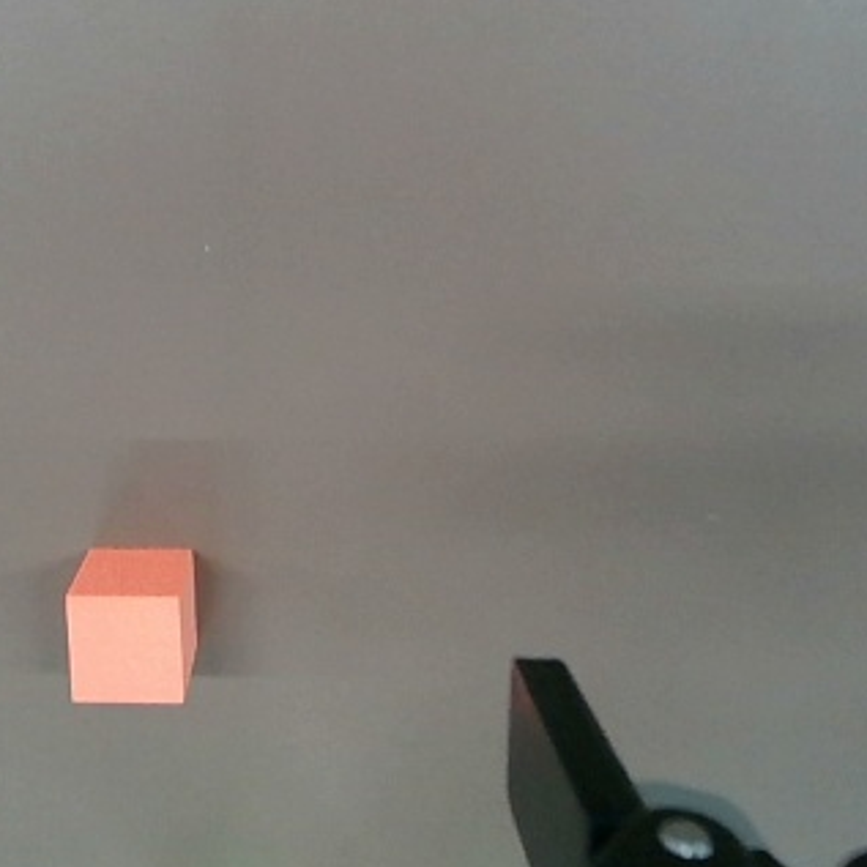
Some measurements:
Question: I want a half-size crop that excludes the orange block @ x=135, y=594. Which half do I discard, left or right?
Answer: left

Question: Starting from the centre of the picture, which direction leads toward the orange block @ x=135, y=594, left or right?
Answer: left

